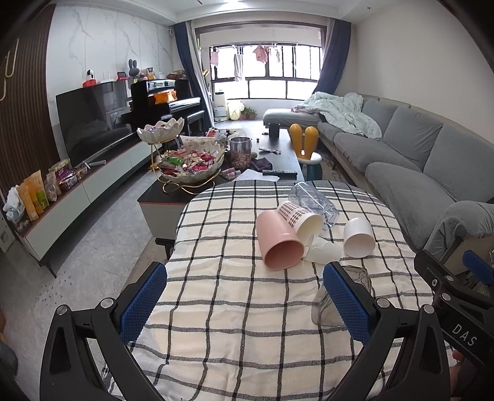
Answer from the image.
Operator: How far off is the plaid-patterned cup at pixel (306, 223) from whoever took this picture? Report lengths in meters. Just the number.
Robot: 0.344
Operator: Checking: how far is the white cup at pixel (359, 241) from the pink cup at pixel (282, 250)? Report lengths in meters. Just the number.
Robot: 0.154
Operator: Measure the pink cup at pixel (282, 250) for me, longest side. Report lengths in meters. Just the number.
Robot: 0.117
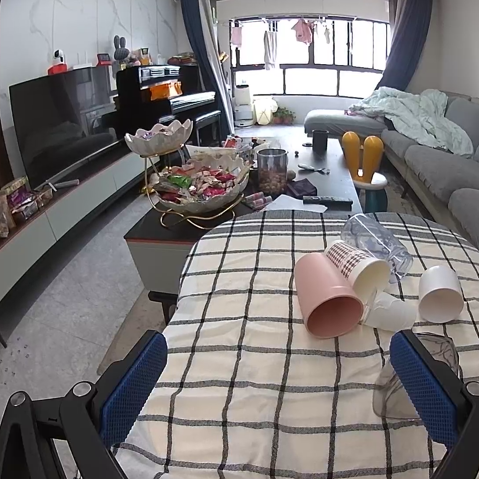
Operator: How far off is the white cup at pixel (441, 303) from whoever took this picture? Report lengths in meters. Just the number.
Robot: 0.319
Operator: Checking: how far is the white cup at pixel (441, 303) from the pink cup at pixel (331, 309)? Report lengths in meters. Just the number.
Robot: 0.156
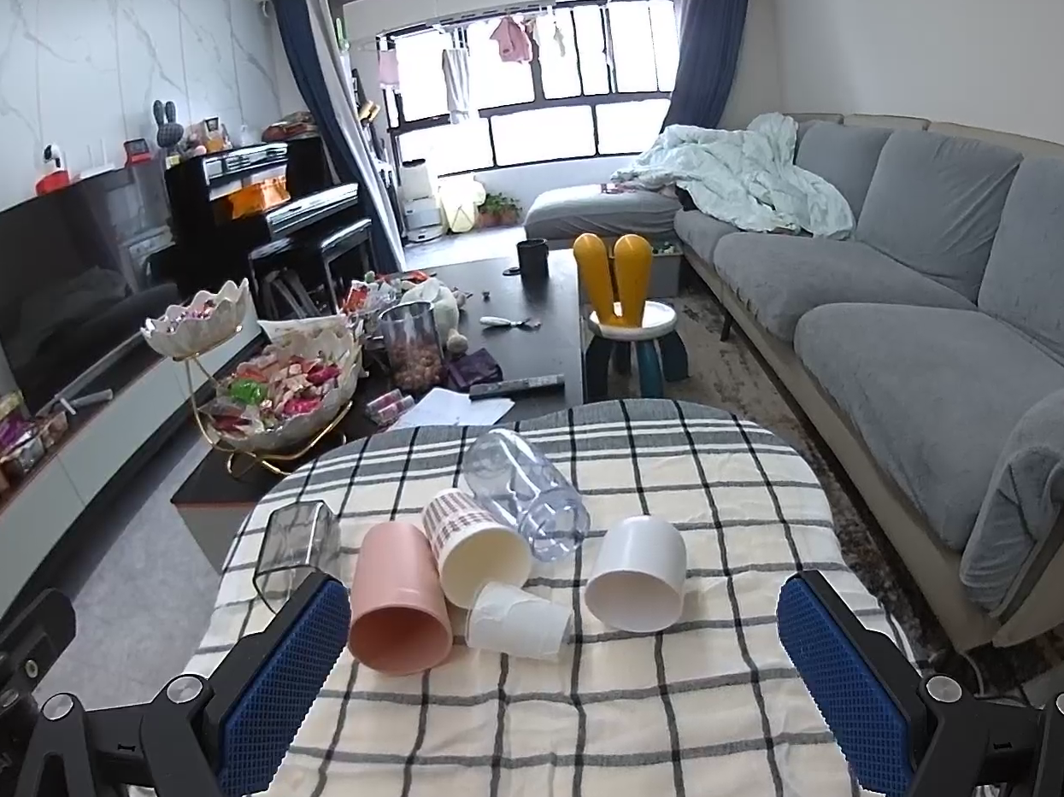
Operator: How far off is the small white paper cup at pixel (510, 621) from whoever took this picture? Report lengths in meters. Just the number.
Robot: 0.332
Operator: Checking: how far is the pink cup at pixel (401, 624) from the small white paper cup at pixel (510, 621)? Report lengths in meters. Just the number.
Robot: 0.090
